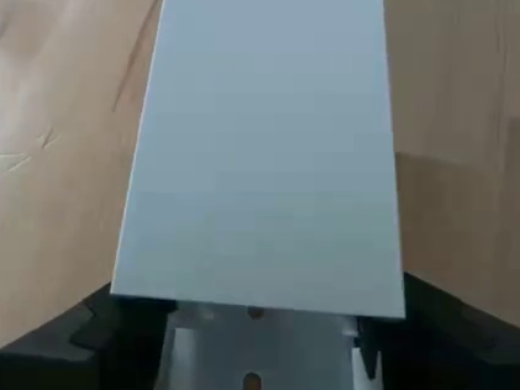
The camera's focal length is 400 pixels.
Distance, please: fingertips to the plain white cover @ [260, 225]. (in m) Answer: 0.038 m
